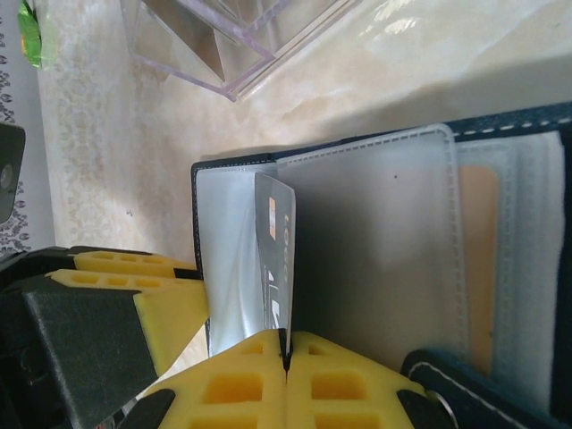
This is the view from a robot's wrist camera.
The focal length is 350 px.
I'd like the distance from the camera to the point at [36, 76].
about 591 millimeters

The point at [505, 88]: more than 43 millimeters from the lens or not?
yep

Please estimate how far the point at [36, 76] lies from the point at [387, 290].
about 722 millimeters

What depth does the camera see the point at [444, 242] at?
about 79 millimeters

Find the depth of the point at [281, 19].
about 117 millimeters

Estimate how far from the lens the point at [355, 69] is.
about 98 millimeters

